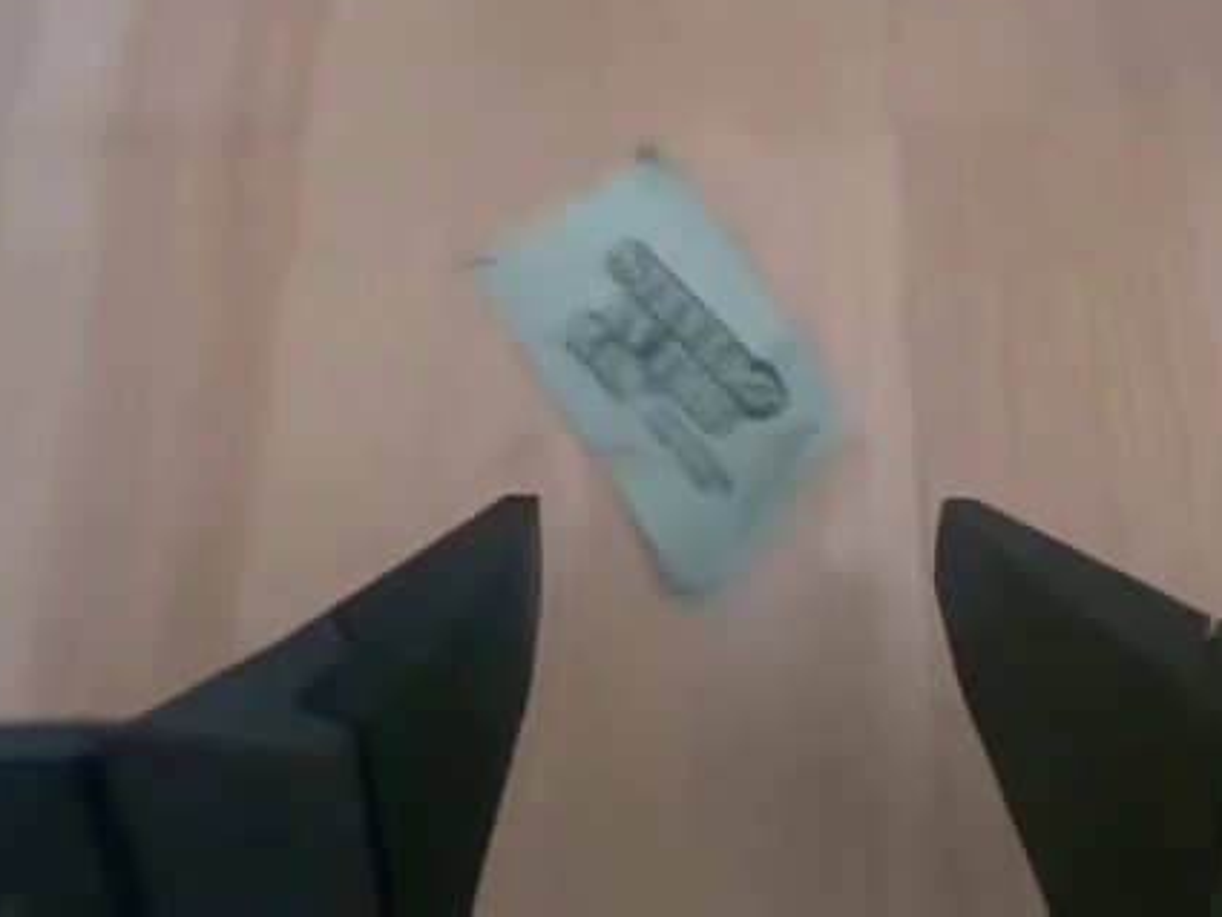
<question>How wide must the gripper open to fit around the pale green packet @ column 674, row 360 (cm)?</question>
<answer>Probably around 3.4 centimeters.</answer>
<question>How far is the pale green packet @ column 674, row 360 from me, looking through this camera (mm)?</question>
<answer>It's roughly 137 millimeters from the lens.</answer>
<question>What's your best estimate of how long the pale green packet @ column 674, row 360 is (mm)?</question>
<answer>That's around 58 millimeters.</answer>
